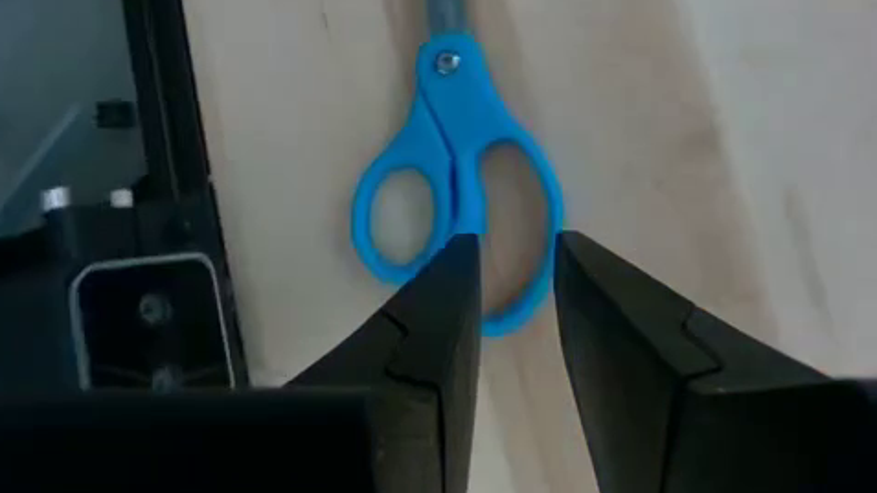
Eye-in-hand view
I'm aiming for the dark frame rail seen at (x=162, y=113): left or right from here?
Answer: Left
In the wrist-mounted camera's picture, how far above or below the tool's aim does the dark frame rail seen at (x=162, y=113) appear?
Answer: 0.6 centimeters up
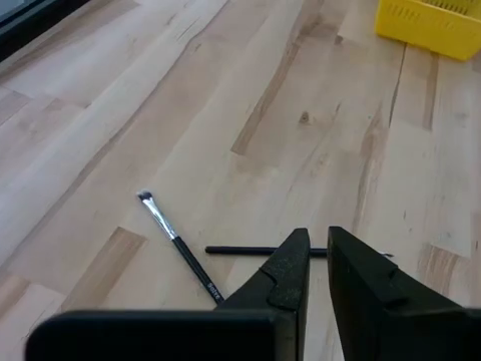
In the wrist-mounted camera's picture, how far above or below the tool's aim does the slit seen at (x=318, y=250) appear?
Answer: 7.1 centimeters down
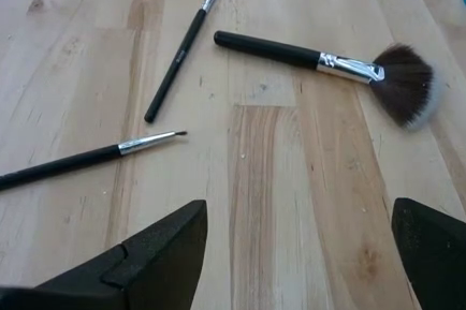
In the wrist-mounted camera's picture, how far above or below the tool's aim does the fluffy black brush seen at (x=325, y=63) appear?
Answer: 3.3 centimeters up
